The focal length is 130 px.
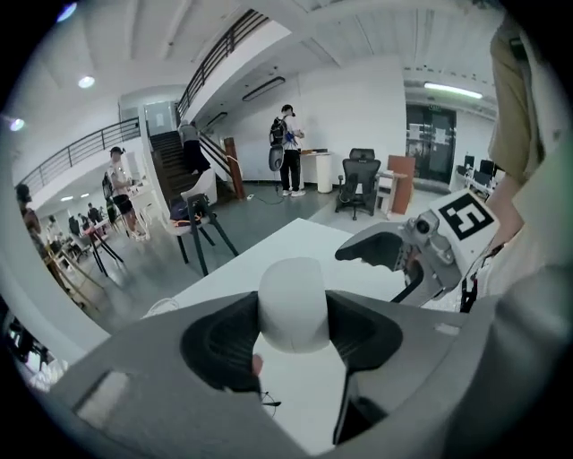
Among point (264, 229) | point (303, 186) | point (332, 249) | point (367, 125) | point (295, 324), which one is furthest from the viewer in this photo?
point (303, 186)

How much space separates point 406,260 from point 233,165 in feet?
9.544

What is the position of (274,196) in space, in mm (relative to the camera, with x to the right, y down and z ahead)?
(-280, -545, 2616)

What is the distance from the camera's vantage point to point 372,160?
4.660 feet

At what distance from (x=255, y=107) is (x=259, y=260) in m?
4.062

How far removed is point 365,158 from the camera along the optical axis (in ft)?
4.809

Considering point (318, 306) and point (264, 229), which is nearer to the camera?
point (318, 306)

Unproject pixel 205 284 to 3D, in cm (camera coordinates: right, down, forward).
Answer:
(-24.9, 18.1, 34.7)

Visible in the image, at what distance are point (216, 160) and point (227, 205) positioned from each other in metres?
1.327

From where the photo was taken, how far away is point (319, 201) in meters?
2.132

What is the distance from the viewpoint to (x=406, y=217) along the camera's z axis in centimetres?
169.5

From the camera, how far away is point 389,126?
160.7 cm

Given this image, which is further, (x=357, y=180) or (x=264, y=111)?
(x=264, y=111)

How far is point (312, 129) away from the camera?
2.395 metres

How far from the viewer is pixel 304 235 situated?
521 millimetres

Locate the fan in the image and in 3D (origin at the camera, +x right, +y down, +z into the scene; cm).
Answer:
[295, 303], at (0.4, 4.6, 7.1)

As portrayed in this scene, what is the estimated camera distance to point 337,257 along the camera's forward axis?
0.189 meters

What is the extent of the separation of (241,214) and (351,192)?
67.42 inches
